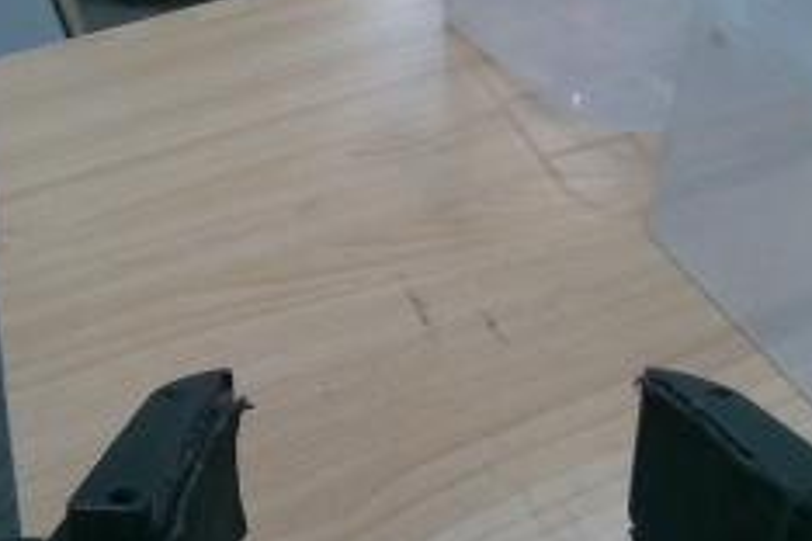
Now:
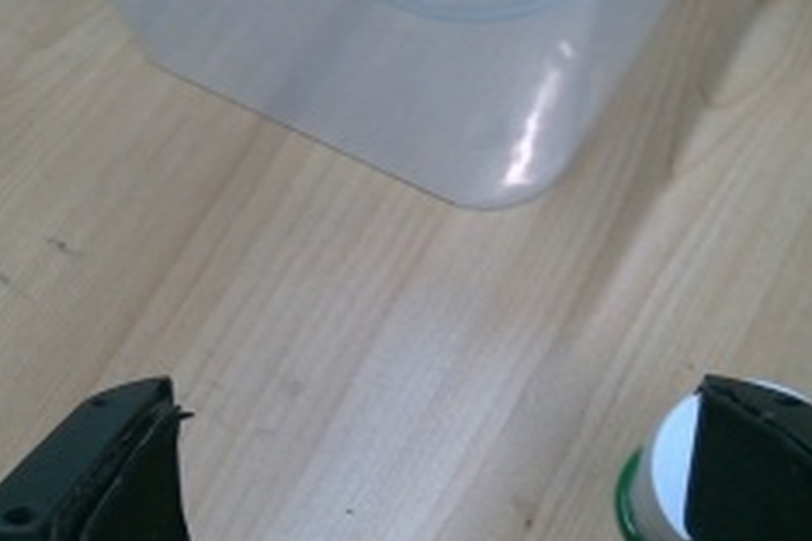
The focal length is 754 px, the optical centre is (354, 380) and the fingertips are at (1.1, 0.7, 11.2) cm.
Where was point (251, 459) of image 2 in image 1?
out of view
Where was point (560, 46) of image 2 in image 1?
out of view
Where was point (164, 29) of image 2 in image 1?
[679, 215]
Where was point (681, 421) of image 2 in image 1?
out of view
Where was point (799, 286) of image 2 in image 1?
out of view
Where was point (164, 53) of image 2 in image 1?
[667, 233]
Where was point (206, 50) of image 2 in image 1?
[709, 250]
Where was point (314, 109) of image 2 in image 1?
[791, 346]
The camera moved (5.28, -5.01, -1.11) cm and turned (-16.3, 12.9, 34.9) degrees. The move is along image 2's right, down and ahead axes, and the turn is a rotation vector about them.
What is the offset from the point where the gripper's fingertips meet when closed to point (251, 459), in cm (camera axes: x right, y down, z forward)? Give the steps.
In image 1: out of view, so can't triangulate
Depth: about 22.7 cm
Right of the camera = (x - centre x) * depth / focal length = (251 - 354) * 22.7 / 754 = -3.1 cm
Down from the camera = (y - centre y) * depth / focal length = (459 - 380) * 22.7 / 754 = 2.4 cm
Offset = (right, down, depth) - fingertips = (-3.1, 2.4, 22.7) - (1.1, 0.7, 11.2) = (-4.2, 1.7, 11.5) cm
Between the fingers? no
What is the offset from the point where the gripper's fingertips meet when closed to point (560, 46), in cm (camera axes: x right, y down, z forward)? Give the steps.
In image 1: out of view, so can't triangulate
Depth: about 17.5 cm
Right of the camera = (x - centre x) * depth / focal length = (560 - 354) * 17.5 / 754 = 4.8 cm
Down from the camera = (y - centre y) * depth / focal length = (46 - 380) * 17.5 / 754 = -7.8 cm
Offset = (right, down, depth) - fingertips = (4.8, -7.8, 17.5) - (1.1, 0.7, 11.2) = (3.7, -8.5, 6.3) cm
Between the fingers? no
